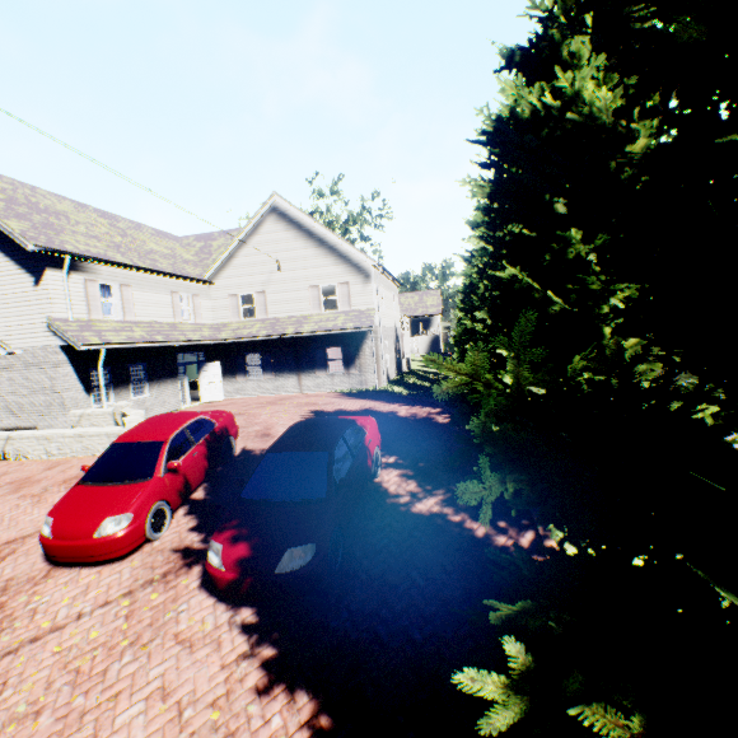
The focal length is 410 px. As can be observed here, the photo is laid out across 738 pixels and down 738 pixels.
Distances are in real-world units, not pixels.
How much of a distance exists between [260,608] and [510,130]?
21.5 ft

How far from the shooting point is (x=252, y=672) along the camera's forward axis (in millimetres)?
4944

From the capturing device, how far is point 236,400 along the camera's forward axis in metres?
23.6

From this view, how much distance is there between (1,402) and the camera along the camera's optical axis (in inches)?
618

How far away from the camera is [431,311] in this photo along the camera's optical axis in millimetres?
67429

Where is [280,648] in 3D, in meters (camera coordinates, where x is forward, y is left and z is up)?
(5.23, 1.13, -3.59)

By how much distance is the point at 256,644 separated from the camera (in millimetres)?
5324

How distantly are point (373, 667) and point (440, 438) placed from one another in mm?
6995

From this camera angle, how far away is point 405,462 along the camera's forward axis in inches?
389

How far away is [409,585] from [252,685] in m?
2.36

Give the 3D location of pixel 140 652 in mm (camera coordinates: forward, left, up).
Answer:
(5421, 3026, -3757)

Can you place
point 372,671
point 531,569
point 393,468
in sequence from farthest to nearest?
point 393,468 → point 372,671 → point 531,569

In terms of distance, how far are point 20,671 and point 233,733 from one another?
3.29 m

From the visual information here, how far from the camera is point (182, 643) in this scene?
18.0ft

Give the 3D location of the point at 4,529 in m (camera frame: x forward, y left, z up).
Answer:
(8.59, 7.62, -3.37)

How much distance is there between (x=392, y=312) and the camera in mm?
28794

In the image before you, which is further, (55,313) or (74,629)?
(55,313)

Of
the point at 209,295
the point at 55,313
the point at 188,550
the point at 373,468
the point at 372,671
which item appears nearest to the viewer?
the point at 372,671

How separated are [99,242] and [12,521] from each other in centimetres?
1369

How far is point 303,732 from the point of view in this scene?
4.22m

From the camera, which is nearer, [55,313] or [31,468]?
[31,468]

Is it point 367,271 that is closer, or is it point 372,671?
point 372,671

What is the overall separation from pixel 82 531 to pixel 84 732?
3.38m
